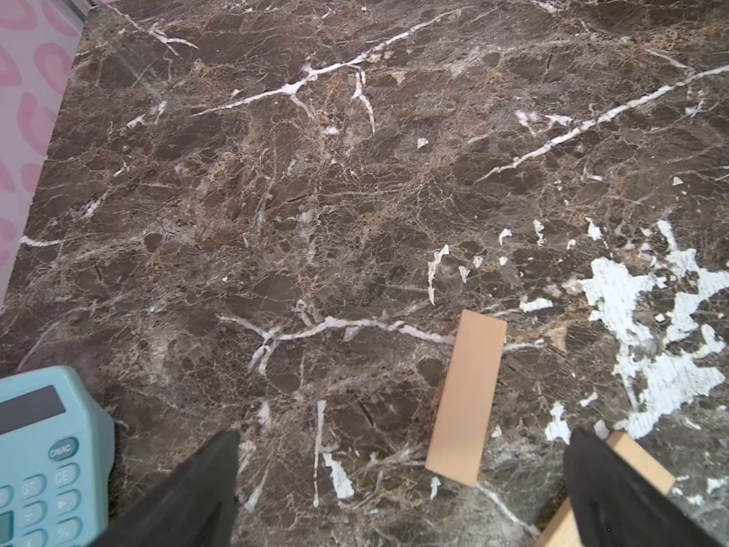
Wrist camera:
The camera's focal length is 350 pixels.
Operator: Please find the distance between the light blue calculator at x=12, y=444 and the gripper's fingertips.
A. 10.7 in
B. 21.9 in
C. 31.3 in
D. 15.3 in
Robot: A
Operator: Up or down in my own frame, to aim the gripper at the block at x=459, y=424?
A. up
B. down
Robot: B
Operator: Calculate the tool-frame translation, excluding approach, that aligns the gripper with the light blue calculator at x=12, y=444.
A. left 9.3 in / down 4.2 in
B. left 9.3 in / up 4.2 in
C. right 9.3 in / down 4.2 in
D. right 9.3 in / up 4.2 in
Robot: A
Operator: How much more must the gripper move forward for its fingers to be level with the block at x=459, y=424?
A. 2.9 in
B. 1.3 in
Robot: A
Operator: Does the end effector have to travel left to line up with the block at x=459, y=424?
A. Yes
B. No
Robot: B
